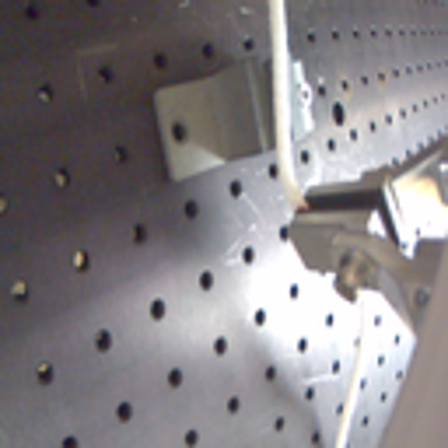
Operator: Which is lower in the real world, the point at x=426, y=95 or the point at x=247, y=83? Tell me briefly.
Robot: The point at x=426, y=95 is lower.
